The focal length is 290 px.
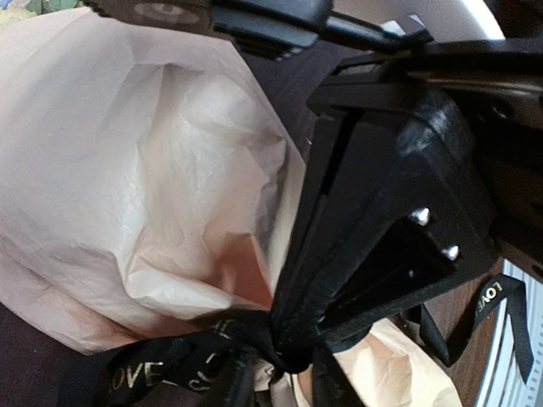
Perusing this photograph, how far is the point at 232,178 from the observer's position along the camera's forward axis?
11.9 cm

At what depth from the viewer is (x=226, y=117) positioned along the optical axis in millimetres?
112

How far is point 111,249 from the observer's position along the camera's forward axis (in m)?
0.082

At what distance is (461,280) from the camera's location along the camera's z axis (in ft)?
0.257

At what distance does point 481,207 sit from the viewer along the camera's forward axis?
62 mm

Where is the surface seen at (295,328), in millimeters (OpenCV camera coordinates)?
(5, 36, 82)

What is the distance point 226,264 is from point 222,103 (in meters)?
0.068

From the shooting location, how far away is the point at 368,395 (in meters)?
0.112

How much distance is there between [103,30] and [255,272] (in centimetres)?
13.2

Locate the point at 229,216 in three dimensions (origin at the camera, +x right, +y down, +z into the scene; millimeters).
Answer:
(-21, 2, 118)

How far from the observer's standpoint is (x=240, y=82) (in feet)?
0.376

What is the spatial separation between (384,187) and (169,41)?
108mm

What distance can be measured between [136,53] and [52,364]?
181mm

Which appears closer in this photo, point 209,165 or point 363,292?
point 363,292

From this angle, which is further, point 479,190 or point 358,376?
point 358,376

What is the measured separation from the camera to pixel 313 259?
0.073m

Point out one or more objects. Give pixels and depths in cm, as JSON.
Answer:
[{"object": "ribbon knot", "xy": [254, 331], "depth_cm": 8.9}]

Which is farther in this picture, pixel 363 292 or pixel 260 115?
pixel 260 115
